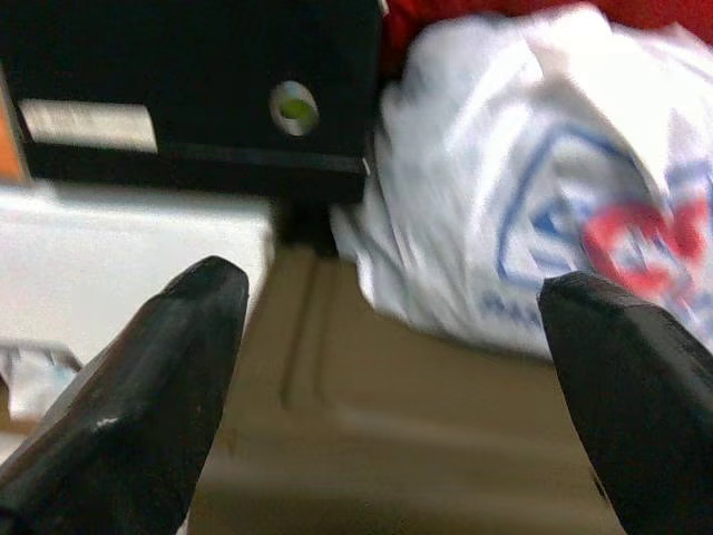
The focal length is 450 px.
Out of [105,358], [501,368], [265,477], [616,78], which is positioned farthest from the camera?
[501,368]

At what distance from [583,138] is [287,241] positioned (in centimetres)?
21.3

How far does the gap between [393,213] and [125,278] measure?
0.657 feet

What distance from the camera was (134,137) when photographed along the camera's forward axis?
262mm

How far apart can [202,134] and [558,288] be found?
0.224 meters

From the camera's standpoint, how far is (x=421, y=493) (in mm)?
198

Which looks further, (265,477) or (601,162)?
(601,162)

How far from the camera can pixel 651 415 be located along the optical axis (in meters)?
0.065

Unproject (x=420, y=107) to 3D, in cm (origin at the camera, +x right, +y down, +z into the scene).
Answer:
(4.5, -10.9, 31.2)

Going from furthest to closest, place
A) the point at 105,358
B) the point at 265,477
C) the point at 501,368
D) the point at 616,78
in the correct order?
1. the point at 501,368
2. the point at 616,78
3. the point at 265,477
4. the point at 105,358

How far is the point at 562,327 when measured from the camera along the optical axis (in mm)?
93

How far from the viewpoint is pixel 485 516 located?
7.62 inches

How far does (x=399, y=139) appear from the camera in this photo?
1.029 feet

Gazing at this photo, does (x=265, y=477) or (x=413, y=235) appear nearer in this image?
(x=265, y=477)

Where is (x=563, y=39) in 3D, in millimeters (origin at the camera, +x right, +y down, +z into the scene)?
(133, -144, 287)

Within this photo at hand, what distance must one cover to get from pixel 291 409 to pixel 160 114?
0.176m

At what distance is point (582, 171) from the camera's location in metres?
0.251

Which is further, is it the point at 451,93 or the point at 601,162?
the point at 451,93

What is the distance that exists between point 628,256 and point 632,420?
211mm

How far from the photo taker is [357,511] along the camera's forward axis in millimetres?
191

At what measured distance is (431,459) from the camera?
21.9cm

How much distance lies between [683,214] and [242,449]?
248 mm

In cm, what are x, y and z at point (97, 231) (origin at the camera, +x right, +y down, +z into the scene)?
(-17.6, -2.3, 30.9)
